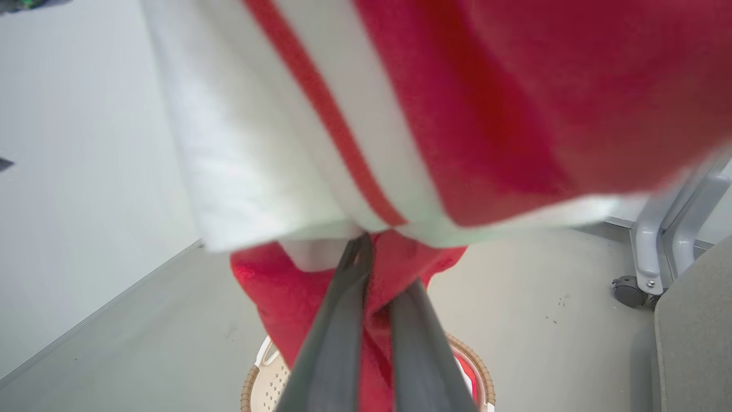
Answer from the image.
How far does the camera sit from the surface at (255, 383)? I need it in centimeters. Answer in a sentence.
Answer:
The surface at (255, 383) sits 37.0 cm from the camera.
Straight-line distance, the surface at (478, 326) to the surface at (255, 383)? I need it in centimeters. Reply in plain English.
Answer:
Straight-line distance, the surface at (478, 326) to the surface at (255, 383): 41.2 cm.
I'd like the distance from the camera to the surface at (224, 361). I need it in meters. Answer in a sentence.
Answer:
The estimated depth of the surface at (224, 361) from the camera is 0.550 m.
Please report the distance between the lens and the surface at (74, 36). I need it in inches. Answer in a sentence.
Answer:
The distance from the camera to the surface at (74, 36) is 16.7 in.
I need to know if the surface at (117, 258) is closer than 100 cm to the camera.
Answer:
Yes
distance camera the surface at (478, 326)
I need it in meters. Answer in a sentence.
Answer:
From where the picture was taken, the surface at (478, 326) is about 0.550 m away.
